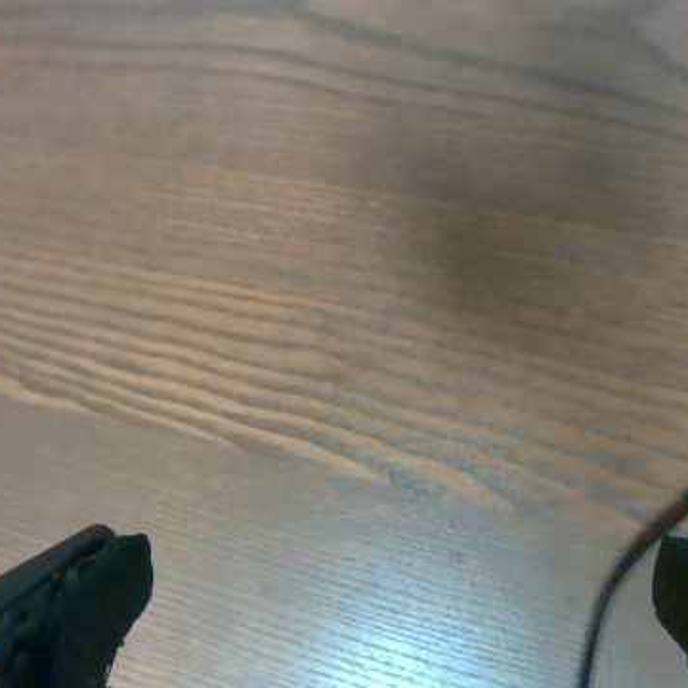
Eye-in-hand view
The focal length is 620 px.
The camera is 11.7 inches above the work surface.
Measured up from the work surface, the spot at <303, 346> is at 0.0 inches.
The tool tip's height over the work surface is 7.8 inches.
